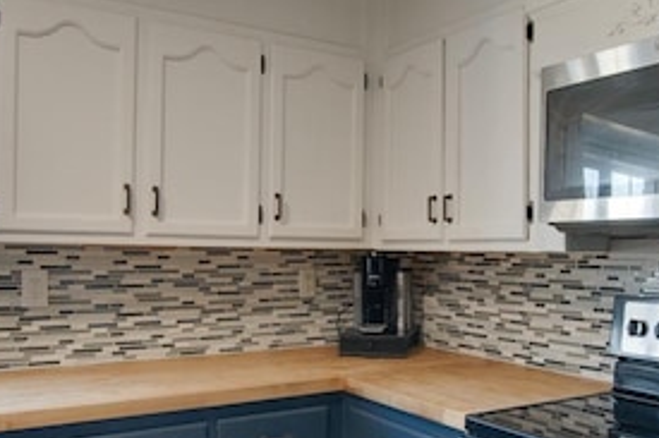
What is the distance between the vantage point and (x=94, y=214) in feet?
7.37

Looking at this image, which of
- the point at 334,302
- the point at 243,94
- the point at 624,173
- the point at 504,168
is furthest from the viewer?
the point at 334,302

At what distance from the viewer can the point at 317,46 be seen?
2624 mm

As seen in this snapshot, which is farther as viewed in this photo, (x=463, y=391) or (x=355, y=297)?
(x=355, y=297)

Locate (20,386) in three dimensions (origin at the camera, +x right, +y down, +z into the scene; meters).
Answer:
(-0.85, 0.47, 2.09)

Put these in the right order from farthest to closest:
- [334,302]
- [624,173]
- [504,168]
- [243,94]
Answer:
[334,302], [243,94], [504,168], [624,173]

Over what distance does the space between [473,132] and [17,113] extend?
1.32 m

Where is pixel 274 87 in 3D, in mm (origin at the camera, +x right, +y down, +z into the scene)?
(-177, -440, 2529)

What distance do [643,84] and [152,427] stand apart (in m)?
1.49

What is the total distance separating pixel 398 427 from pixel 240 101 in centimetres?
118

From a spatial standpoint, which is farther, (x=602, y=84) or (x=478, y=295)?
(x=478, y=295)

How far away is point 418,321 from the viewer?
282 centimetres

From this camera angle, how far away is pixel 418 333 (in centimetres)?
281

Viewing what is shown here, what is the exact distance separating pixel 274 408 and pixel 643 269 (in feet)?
3.64

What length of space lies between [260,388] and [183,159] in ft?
2.57

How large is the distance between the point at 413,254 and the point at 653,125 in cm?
135

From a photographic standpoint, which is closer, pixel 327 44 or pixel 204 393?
pixel 204 393

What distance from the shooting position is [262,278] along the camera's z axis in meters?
2.77

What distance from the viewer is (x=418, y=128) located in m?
2.45

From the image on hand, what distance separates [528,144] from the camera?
203 centimetres

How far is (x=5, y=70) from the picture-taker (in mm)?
2163

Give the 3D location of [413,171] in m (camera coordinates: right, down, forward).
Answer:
(0.29, -0.16, 2.46)

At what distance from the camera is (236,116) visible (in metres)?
2.46
